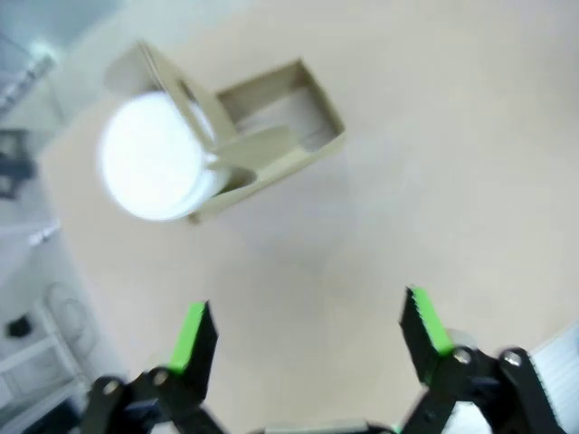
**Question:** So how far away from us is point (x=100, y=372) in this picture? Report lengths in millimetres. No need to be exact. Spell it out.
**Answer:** one thousand five hundred three millimetres

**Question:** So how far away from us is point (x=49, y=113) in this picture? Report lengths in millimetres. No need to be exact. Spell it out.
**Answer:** one thousand four hundred one millimetres

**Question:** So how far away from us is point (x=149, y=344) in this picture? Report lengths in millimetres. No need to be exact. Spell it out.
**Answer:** four hundred twenty-one millimetres

